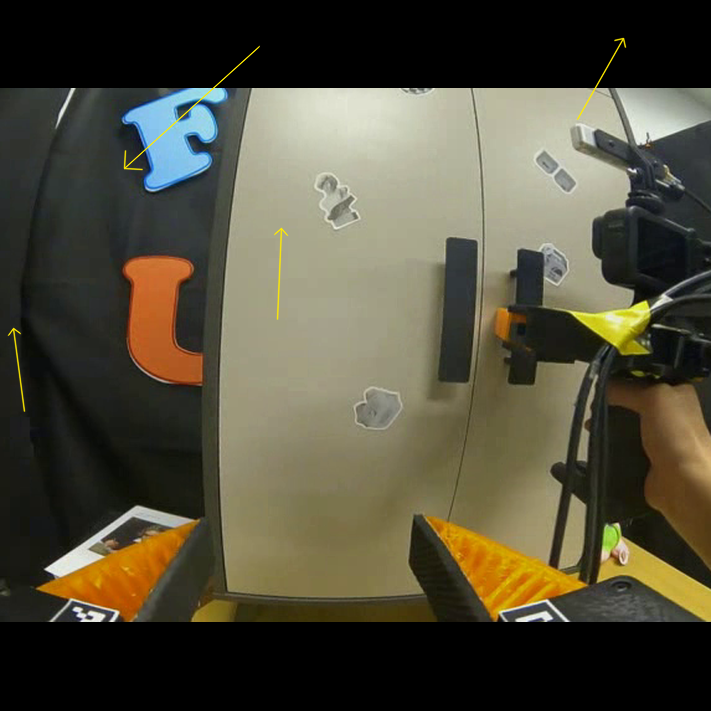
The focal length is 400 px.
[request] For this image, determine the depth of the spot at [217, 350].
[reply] about 0.351 m
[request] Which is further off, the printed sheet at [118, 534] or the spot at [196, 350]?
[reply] the spot at [196, 350]
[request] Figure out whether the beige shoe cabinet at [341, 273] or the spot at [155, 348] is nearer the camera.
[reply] the beige shoe cabinet at [341, 273]
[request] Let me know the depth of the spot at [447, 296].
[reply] about 0.346 m
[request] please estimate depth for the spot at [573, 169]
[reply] about 0.382 m
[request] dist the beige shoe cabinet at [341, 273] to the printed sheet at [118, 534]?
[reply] about 0.551 m
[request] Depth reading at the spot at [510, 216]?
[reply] about 0.377 m
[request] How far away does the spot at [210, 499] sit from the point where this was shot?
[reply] about 0.373 m
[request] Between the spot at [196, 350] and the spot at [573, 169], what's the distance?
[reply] about 0.742 m
